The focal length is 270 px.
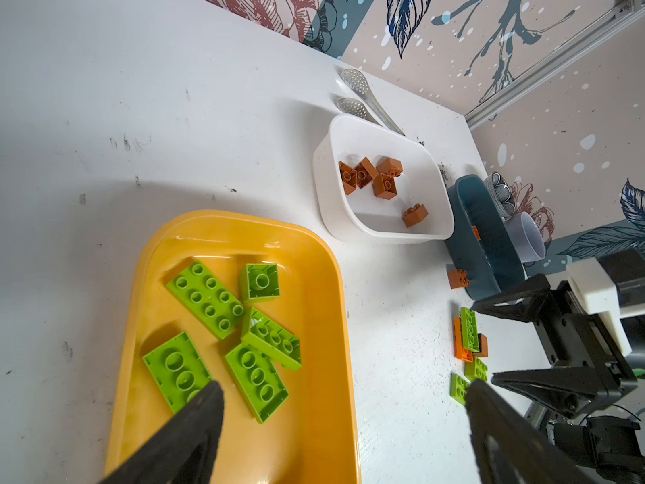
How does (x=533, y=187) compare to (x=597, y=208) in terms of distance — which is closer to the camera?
(x=597, y=208)

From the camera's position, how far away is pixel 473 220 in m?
0.605

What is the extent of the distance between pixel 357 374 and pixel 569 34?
2.947ft

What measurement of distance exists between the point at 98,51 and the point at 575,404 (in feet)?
1.754

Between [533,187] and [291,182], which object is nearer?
[291,182]

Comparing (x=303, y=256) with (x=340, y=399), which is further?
(x=303, y=256)

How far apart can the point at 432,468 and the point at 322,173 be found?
381 mm

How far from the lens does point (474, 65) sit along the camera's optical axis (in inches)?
25.61

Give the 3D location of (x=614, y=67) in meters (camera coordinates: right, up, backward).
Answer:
(0.704, 0.392, -0.589)

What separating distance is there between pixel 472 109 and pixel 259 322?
91.4cm

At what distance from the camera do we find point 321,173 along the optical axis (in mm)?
348

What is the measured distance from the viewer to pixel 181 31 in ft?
1.093

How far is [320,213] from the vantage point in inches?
14.45

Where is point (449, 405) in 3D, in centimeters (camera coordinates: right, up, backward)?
(19.1, -22.8, -39.6)

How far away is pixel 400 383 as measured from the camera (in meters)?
0.357

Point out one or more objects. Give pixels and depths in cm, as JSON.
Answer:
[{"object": "mustard yellow container", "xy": [336, 293], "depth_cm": 26.4}]

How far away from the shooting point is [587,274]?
7.76 inches

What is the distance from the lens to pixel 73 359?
20.1 cm
